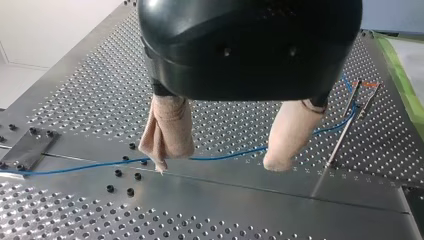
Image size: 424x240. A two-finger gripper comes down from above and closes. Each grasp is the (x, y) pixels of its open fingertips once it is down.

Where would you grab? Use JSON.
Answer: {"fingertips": [[340, 97], [380, 106]]}

